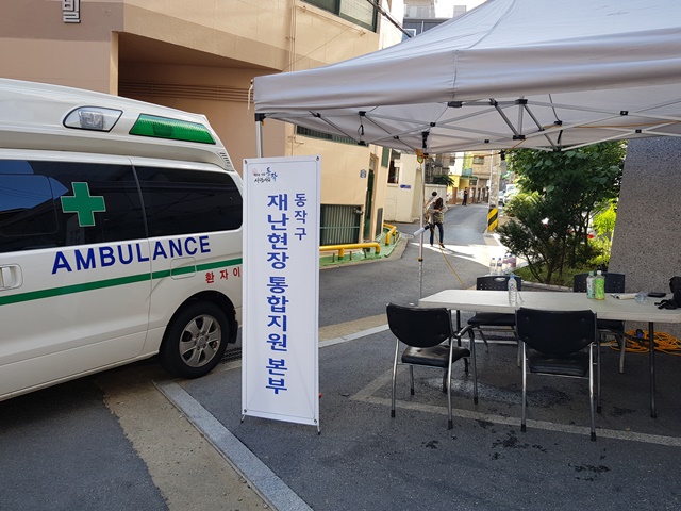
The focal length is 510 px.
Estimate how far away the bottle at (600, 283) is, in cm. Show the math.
Opposite edges: (599, 270), (599, 300)
Actual size ≈ 21.9 cm
Size in the image = 300 - 270 = 30 px
Distance = focal length * actual size / size in the image = 510 * 21.9 / 30 = 372.3 cm
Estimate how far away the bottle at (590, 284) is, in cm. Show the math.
Opposite edges: (590, 271), (589, 298)
Actual size ≈ 20.4 cm
Size in the image = sqrt((590 - 589)^2 + (298 - 271)^2) = 27 px
Distance = focal length * actual size / size in the image = 510 * 20.4 / 27 = 385.3 cm
